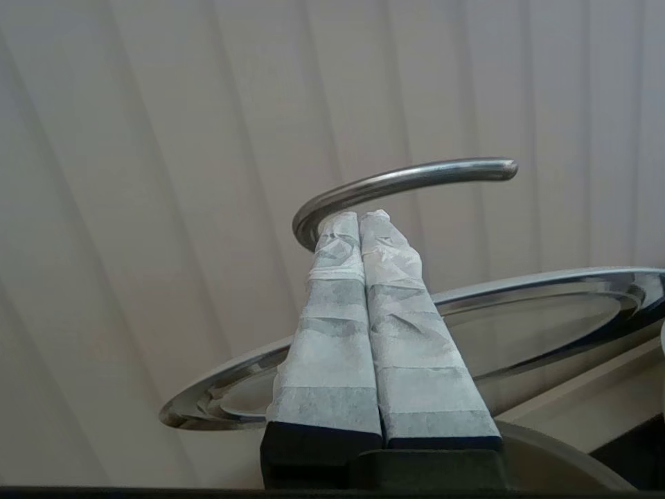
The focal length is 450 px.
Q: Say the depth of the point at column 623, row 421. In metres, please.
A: 0.536 m
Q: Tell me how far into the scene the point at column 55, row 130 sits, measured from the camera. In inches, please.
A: 12.9 in
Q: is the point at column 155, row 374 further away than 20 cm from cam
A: yes
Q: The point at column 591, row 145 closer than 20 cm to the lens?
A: no
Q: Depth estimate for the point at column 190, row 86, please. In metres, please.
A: 0.351 m
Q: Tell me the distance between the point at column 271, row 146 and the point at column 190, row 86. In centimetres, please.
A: 7.9 cm
